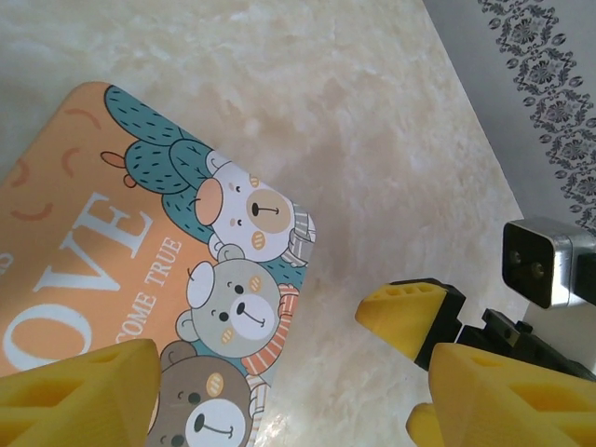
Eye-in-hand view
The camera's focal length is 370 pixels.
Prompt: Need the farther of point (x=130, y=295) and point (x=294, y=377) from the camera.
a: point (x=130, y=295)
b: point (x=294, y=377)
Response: b

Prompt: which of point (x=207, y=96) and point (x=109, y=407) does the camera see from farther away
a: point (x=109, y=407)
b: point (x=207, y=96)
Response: b

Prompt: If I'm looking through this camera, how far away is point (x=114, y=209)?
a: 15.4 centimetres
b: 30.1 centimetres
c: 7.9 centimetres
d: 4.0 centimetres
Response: a

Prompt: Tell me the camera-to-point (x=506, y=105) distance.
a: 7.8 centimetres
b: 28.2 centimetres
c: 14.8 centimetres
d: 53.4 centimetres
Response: d

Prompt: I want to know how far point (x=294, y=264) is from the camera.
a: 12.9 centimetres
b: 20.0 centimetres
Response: b

